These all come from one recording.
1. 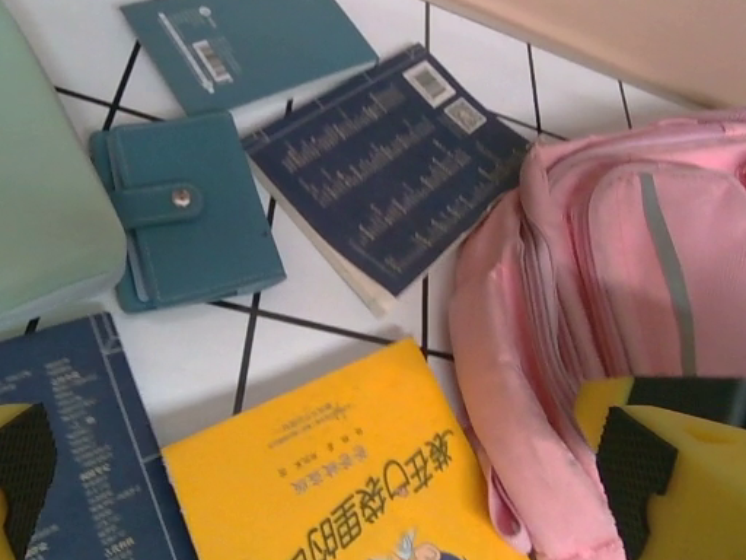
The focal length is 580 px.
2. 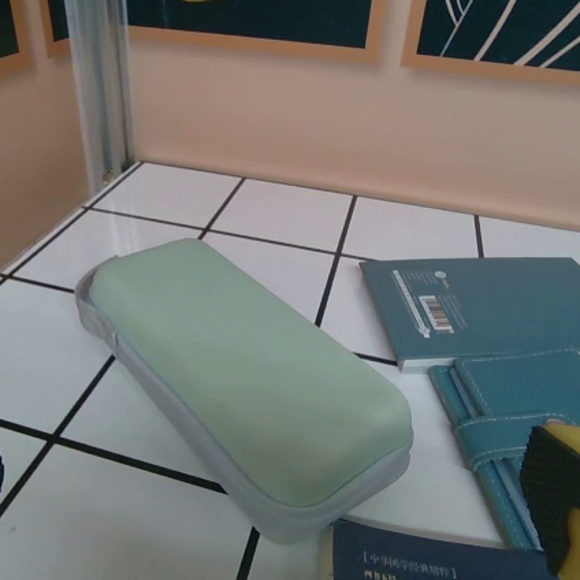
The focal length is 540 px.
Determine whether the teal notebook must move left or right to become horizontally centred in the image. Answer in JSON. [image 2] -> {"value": "left"}
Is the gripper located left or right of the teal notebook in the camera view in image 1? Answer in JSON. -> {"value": "right"}
